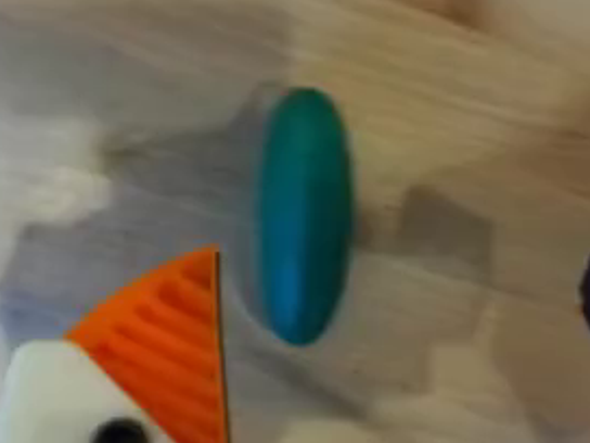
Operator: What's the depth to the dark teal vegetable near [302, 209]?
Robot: The dark teal vegetable near [302, 209] sits about 10.4 inches away.
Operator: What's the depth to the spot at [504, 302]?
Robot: The spot at [504, 302] sits about 12.9 inches away.
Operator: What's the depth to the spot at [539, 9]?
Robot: The spot at [539, 9] sits about 12.4 inches away.
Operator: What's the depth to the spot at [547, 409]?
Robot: The spot at [547, 409] sits about 13.4 inches away.
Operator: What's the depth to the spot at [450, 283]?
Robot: The spot at [450, 283] sits about 12.5 inches away.
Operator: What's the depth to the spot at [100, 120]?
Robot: The spot at [100, 120] sits about 10.6 inches away.
